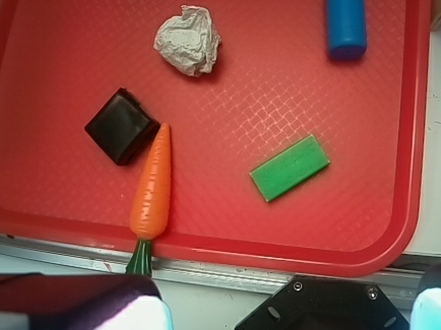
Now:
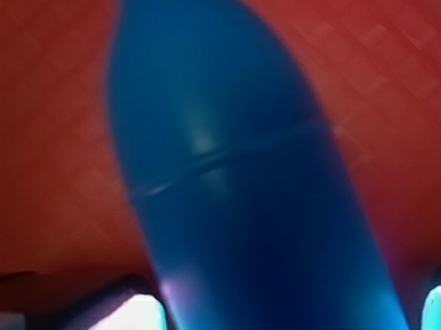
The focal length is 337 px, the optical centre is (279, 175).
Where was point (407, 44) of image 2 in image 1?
out of view
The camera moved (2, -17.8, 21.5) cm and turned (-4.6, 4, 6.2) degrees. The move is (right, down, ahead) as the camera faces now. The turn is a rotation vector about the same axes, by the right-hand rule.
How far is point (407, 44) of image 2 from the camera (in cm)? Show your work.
In image 1: out of view, so can't triangulate
Estimated depth ≈ 7.2 cm
